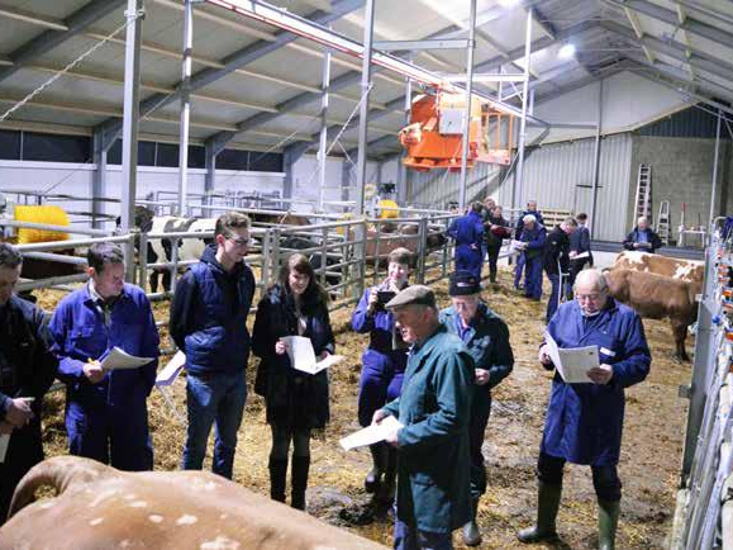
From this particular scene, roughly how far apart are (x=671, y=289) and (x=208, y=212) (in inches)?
466

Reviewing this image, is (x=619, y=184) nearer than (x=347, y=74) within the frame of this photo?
No

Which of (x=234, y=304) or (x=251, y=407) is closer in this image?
(x=234, y=304)

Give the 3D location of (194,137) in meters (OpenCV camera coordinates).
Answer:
(-4.93, -3.94, 24.02)

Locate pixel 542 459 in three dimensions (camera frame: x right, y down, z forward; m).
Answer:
(0.97, 1.02, 4.57)

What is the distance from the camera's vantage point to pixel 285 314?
4.66m

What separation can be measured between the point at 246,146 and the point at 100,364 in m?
23.2

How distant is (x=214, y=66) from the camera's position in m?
18.8

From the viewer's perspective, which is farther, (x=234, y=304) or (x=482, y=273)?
(x=482, y=273)

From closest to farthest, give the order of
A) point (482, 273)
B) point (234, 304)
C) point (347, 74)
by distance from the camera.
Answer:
point (234, 304) → point (482, 273) → point (347, 74)

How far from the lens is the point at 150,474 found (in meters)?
2.52

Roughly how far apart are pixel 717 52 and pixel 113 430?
17.0 m

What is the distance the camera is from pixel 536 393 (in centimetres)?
806

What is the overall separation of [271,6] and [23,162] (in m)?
9.14

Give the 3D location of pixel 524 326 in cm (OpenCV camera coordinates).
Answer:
(221, 72, 1157)

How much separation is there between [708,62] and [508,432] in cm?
1563

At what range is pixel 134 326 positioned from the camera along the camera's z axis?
156 inches

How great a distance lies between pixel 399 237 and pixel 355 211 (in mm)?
767

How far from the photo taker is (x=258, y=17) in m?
11.4

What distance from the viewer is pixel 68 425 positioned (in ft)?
12.6

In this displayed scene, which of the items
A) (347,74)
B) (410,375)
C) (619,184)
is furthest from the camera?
(619,184)

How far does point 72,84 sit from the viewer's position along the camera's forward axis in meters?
17.1

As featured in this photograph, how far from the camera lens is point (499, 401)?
768 cm
